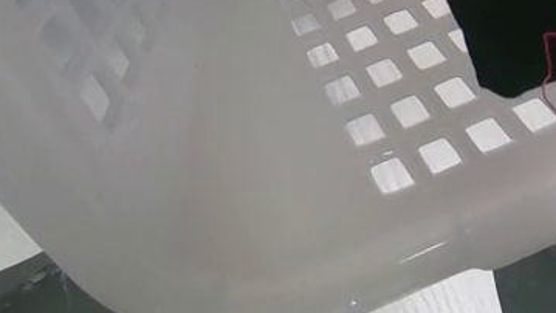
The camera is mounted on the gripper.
The side of the gripper that the basket @ [208, 220] is on is the left.
